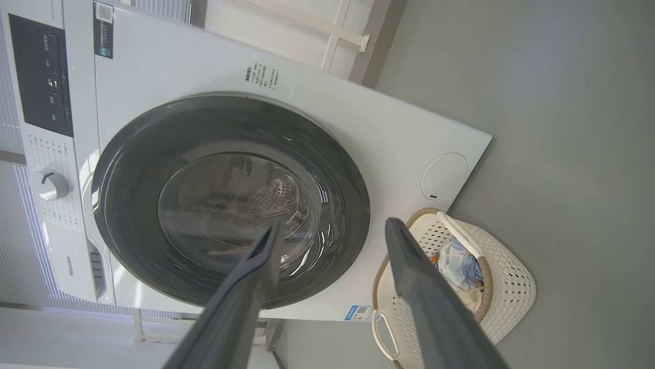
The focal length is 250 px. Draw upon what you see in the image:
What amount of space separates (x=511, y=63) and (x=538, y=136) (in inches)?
7.43

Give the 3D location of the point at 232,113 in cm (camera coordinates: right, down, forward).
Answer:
(-12.1, -9.1, 33.1)

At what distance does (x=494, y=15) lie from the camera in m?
0.586

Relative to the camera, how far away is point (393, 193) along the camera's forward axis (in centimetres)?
51.4

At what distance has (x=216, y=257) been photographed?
53.3 cm

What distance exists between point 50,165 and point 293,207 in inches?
15.77

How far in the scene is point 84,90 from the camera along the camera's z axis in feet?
1.115

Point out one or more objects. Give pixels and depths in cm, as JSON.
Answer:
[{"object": "washing machine", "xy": [169, 66], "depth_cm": 33.7}]

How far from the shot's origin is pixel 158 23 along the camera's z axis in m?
0.312

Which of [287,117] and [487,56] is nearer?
[287,117]

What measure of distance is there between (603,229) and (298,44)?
1.174 m

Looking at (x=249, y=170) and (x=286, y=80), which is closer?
(x=286, y=80)

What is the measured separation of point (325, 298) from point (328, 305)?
3.5cm

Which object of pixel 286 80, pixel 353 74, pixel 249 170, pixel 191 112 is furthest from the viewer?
pixel 353 74

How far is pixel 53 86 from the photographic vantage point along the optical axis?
0.333 meters

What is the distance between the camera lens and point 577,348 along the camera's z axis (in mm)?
320

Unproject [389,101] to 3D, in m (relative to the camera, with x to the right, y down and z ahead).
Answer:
(0.106, -0.135, 0.419)

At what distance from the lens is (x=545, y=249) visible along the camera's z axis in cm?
38.9
